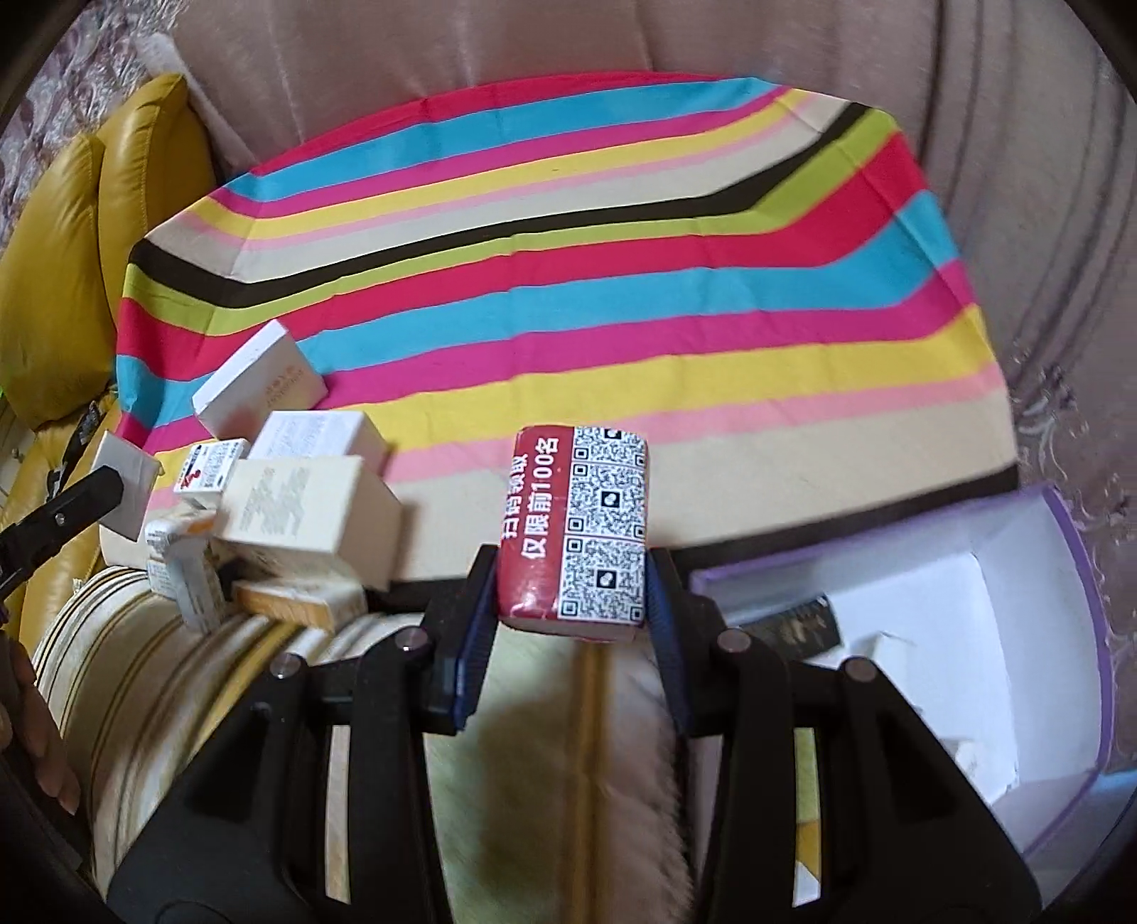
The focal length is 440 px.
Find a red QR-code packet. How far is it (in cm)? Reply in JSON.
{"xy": [574, 524], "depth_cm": 11.1}
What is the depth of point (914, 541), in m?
0.199
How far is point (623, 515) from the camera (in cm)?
11.2
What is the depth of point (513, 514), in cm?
11.3
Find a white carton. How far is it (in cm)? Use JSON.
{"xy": [266, 377], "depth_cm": 23.9}
